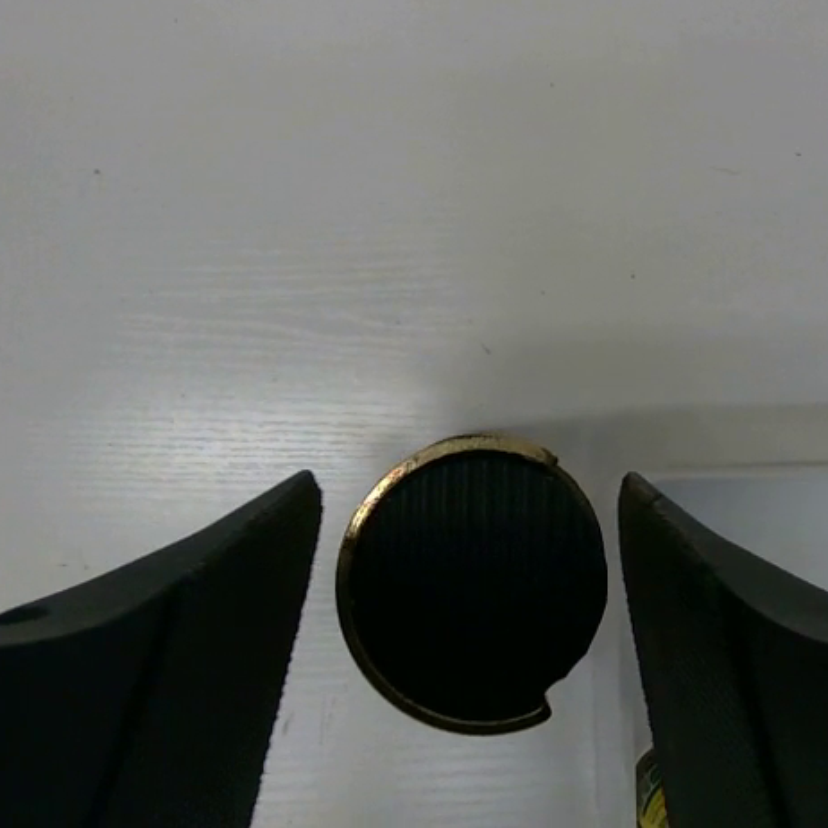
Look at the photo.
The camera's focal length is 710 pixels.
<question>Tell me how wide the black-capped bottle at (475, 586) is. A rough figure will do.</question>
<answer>4 centimetres</answer>
